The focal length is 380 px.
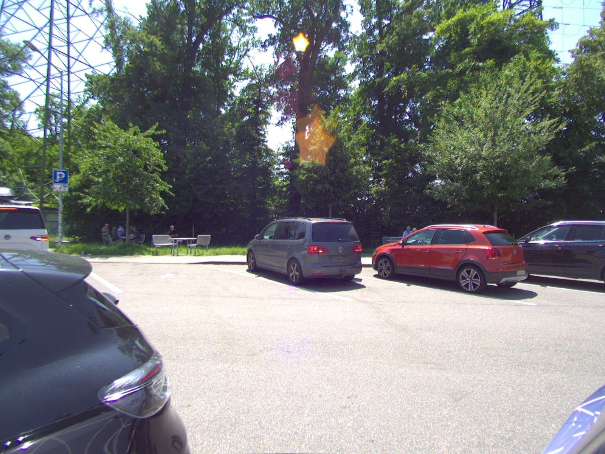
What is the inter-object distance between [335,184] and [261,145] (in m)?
10.0

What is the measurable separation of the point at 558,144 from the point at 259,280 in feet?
65.9

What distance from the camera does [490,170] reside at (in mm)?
17050

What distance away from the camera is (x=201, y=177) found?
26.9 m

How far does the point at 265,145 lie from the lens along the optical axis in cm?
2657

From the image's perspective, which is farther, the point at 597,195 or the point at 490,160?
the point at 597,195

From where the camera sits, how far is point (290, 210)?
2655 centimetres

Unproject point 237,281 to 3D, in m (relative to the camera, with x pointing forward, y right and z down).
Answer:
(9.36, -1.64, 1.32)

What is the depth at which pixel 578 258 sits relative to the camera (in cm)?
933

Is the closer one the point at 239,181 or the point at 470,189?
the point at 470,189

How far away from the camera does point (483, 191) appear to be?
60.2ft

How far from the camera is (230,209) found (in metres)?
32.4

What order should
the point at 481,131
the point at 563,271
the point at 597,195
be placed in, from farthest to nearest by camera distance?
the point at 597,195 → the point at 481,131 → the point at 563,271

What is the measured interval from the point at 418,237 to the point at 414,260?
2.72 ft

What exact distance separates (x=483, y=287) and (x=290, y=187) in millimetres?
18106

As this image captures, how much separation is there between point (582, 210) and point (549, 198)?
4.42m

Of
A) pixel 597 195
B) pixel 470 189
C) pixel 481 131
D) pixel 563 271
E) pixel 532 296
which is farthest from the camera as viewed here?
pixel 597 195

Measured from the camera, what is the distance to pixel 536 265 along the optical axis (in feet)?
33.0

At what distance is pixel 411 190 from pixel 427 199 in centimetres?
244

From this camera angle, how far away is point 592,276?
918 cm

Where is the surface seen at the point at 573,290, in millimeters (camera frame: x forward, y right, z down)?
(8723, 6079, 1373)

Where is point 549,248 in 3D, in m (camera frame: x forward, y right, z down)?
(9.77, 6.23, 0.53)

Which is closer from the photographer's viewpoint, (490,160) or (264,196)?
(490,160)
